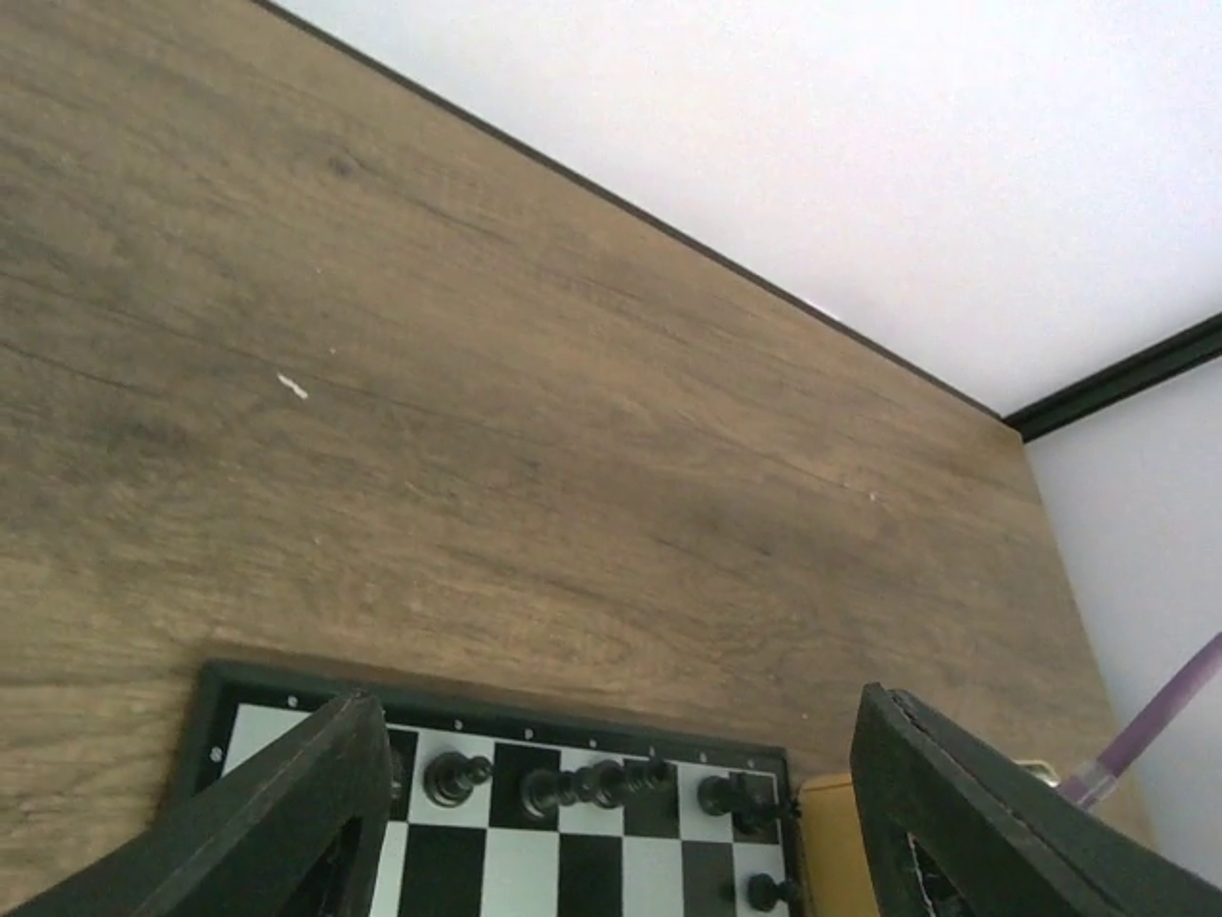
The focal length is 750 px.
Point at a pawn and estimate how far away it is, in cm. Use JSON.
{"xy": [451, 774], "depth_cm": 27.2}
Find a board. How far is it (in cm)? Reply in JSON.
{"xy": [652, 858], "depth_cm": 31.7}
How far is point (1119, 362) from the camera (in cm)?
78.5
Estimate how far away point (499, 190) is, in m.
0.472
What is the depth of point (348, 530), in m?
0.317
